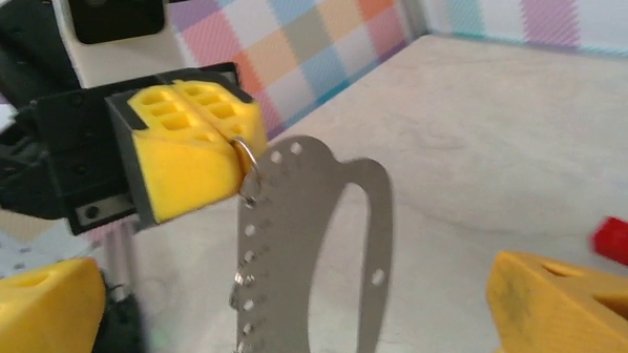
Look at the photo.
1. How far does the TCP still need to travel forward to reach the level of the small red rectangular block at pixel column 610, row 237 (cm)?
20.4 cm
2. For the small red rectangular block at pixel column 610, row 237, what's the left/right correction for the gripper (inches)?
right by 10.8 in
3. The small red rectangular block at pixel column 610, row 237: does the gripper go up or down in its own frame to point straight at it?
down
